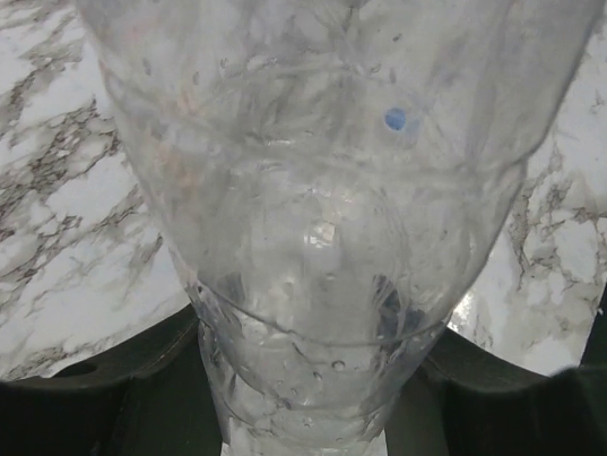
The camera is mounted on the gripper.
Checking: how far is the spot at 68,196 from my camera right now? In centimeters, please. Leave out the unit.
31.9
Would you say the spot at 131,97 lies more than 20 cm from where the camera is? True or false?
True
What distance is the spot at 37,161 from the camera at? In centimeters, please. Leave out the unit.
32.8
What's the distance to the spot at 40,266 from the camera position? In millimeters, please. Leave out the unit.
295
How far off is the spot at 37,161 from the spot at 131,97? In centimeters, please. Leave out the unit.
8.1
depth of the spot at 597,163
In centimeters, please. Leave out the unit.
38.9
